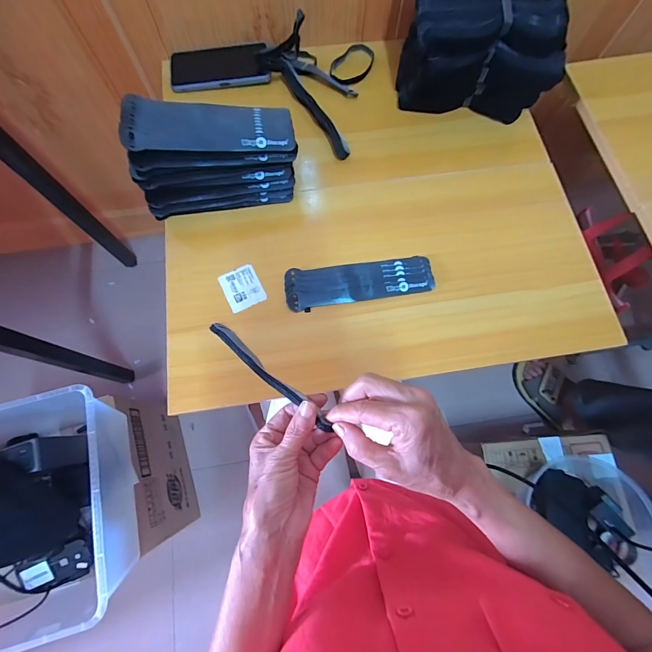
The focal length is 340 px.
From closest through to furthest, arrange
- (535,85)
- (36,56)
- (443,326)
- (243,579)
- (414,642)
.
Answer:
(414,642)
(243,579)
(443,326)
(535,85)
(36,56)

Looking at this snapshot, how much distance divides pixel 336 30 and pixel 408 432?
671mm

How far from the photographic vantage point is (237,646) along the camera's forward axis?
254 mm

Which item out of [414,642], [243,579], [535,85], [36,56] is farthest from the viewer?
[36,56]

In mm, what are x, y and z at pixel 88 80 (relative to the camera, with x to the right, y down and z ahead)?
(-428, -442, 615)

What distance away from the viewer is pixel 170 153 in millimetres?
412

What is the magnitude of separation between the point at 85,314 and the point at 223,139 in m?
0.822

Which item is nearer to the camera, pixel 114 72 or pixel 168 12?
pixel 168 12

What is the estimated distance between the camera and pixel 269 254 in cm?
49.4

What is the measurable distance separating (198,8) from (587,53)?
29.10 inches

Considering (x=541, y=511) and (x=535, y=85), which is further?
(x=541, y=511)

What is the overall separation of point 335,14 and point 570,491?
93.8cm

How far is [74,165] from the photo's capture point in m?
0.773

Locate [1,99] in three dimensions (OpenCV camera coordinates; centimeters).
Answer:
(-58.0, -40.6, 61.0)

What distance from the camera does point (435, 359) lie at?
0.444m

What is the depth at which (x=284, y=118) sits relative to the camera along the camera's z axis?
0.447 meters

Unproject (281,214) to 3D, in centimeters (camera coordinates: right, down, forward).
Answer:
(-6.6, -16.8, 51.4)

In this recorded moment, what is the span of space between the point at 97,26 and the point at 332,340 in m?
0.614

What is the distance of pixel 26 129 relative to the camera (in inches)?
26.31

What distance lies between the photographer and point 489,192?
500mm

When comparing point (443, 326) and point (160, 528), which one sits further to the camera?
point (160, 528)

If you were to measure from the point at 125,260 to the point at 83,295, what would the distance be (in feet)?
0.543

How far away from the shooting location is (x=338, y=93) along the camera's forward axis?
22.23 inches
